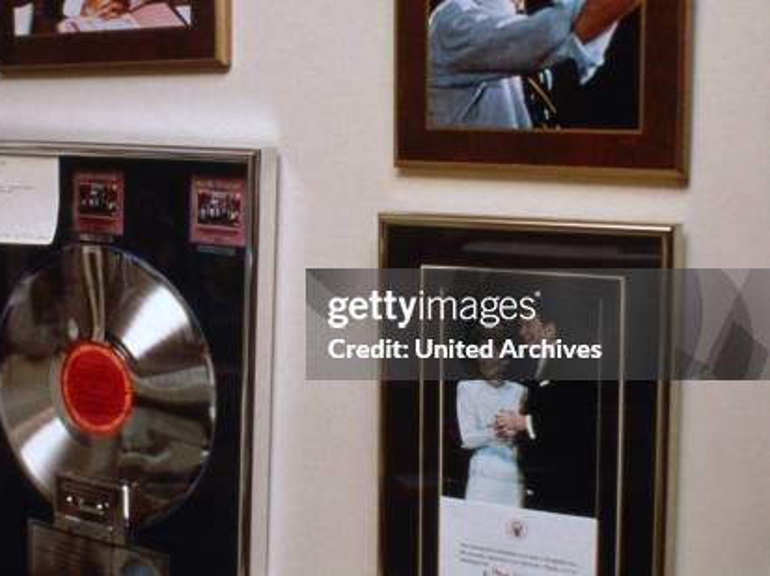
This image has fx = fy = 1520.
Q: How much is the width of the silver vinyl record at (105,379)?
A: 0.9 feet
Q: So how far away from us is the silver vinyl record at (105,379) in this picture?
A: 5.3 feet
